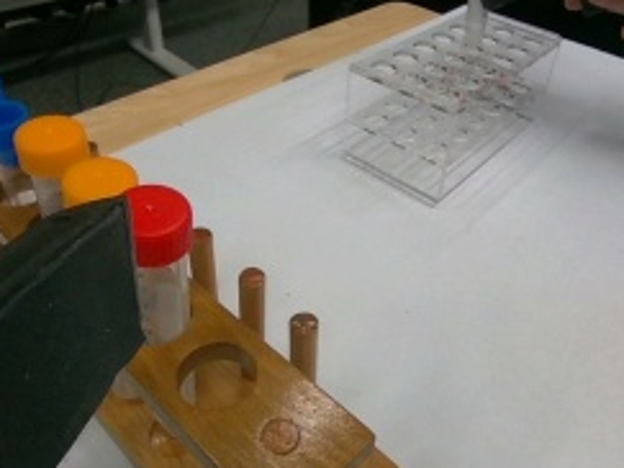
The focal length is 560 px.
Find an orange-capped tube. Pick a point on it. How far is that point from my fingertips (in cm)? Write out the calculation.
Where the fingertips would meet: at (401, 236), depth ≈ 11.4 cm
Orange-capped tube: at (50, 137), depth ≈ 17.6 cm
Forward = object depth - fingertip depth = 17.6 - 11.4 = 6.2 cm
Right of the fingertips ≈ -10.6 cm
Down from the fingertips ≈ -2.7 cm
Distance = sqrt(forward^2 + right^2 + down^2) = sqrt(6.2^2 + (-10.6)^2 + (-2.7)^2) = 12.6 cm
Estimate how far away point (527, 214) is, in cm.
36.5
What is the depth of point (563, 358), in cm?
27.7
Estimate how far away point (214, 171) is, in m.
0.377
